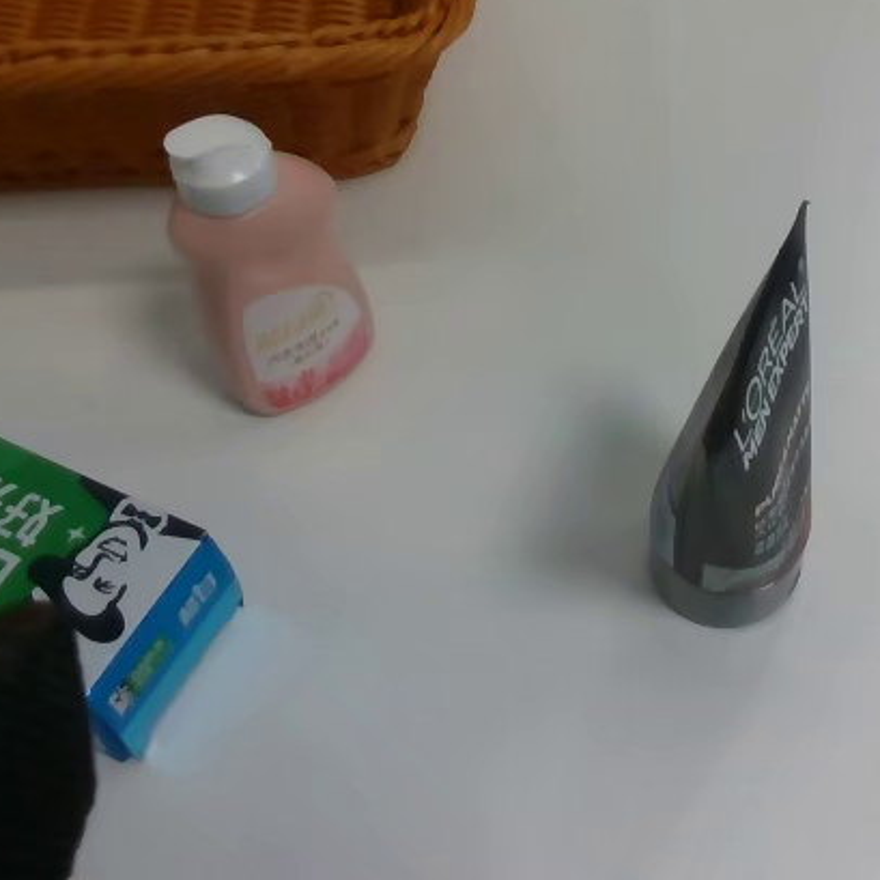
The TCP must translate sideways to align with the pink bottle near column 289, row 315, by 97 mm left.
In the gripper's forward direction, the gap from the tips to the pink bottle near column 289, row 315 measures 291 mm.
